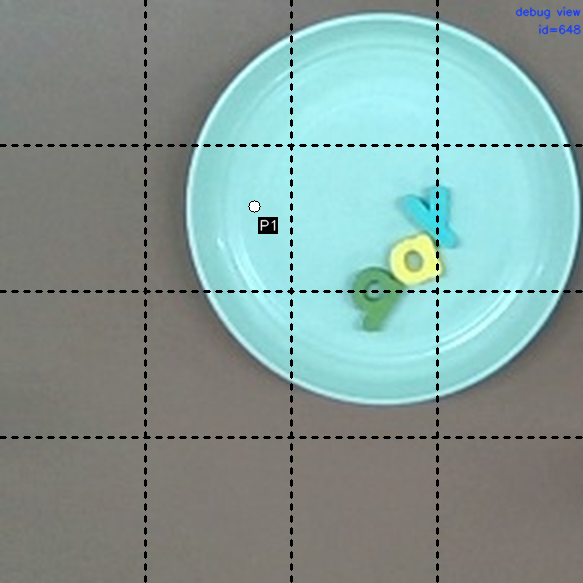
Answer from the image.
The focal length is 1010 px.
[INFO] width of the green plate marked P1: 20.0 centimetres
